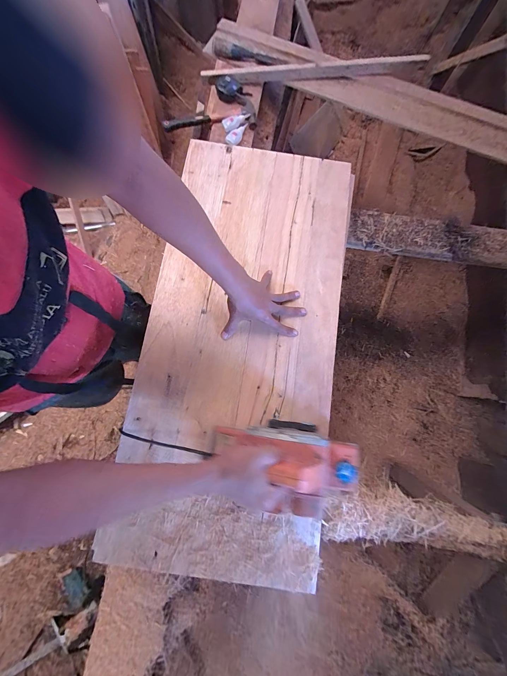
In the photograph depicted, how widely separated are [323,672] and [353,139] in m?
2.170

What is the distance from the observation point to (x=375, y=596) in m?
0.901

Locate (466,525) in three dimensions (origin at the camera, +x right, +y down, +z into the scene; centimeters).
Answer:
(44.4, 38.9, 56.7)

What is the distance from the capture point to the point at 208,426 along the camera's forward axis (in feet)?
1.749

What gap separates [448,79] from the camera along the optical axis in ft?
5.484

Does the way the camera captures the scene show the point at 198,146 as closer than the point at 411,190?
Yes

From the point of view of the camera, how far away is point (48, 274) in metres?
0.282

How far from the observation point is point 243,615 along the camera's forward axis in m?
0.902

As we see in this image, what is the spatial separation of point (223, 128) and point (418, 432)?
4.484 ft

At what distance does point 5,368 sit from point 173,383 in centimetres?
27.3

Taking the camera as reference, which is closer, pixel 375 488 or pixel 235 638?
pixel 375 488

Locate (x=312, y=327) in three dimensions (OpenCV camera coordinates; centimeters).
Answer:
(12.9, -2.2, 58.9)

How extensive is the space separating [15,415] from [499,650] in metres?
2.192

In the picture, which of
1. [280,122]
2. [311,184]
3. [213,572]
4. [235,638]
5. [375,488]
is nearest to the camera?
[213,572]

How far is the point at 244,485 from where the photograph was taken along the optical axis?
1.202ft

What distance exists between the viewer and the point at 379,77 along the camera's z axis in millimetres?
907

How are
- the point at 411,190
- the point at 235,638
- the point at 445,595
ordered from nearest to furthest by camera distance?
the point at 235,638
the point at 445,595
the point at 411,190

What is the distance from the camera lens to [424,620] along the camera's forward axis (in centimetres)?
85.6

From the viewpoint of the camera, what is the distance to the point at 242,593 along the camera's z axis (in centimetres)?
93.7

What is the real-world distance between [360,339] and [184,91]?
6.311 feet

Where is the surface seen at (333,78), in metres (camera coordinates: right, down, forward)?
(0.267, -0.869, 0.913)

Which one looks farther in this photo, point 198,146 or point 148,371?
point 198,146

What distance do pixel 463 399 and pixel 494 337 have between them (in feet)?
1.047
